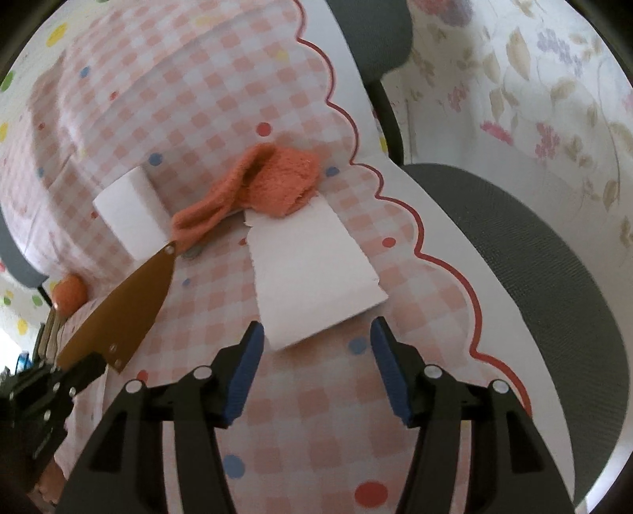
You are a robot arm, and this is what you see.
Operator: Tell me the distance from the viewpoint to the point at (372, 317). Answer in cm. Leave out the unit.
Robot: 13.0
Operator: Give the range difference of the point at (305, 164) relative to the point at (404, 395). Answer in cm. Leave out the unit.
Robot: 14.1
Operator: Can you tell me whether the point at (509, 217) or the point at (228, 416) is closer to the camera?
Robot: point at (228, 416)
